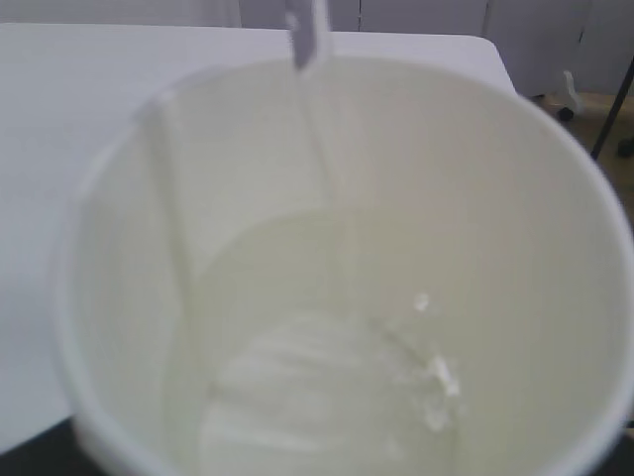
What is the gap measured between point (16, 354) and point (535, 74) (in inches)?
76.34

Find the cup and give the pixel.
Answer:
(555, 249)

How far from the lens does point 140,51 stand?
0.525 metres

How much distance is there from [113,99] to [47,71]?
101 millimetres

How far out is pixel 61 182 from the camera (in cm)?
34.8

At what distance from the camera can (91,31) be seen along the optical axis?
56.7cm

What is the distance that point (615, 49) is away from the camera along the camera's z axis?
5.627 feet

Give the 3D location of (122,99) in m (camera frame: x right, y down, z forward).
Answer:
(-0.176, -0.110, 0.442)

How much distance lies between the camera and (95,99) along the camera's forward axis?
0.442 metres

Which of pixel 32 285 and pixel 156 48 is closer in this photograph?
pixel 32 285

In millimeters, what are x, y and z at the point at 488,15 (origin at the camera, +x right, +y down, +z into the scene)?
(587, -705, 1680)

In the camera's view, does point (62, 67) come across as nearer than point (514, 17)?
Yes

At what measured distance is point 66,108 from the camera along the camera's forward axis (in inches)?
16.93

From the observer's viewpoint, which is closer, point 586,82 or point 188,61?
point 188,61

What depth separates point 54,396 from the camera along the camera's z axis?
225 mm

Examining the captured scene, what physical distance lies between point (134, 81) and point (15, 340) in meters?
0.296

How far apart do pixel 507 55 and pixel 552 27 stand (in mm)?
160

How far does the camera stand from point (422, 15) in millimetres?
1702
